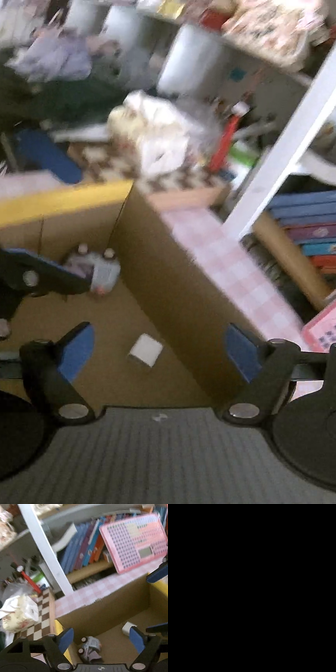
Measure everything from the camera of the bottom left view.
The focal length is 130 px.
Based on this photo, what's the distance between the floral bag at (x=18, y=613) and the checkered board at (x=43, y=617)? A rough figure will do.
The actual distance between the floral bag at (x=18, y=613) and the checkered board at (x=43, y=617) is close to 9 centimeters.

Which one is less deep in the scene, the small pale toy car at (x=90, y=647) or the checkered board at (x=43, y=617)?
The small pale toy car at (x=90, y=647) and the checkered board at (x=43, y=617) differ in depth, and the closer of them is the small pale toy car.

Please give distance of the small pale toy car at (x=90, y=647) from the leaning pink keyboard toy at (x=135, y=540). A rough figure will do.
The 3D distance between the small pale toy car at (x=90, y=647) and the leaning pink keyboard toy at (x=135, y=540) comes to 45 centimeters.

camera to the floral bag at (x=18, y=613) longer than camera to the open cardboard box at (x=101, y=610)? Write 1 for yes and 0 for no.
1

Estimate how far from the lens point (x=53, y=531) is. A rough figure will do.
The range from the camera to point (x=53, y=531) is 65 centimeters.

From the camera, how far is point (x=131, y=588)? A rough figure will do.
Measured from the camera, point (x=131, y=588) is 27 centimeters away.

